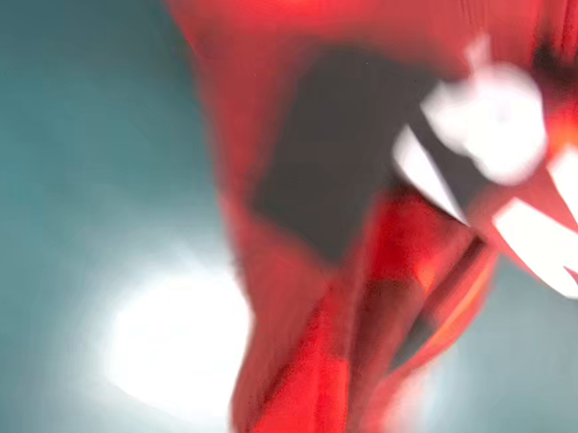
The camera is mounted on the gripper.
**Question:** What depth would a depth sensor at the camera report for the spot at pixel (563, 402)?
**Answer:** 24.7 cm.

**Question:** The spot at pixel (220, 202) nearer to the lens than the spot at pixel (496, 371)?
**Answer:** Yes.

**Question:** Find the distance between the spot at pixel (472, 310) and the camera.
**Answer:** 22.7 cm.

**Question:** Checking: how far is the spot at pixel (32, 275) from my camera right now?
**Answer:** 20.3 cm.

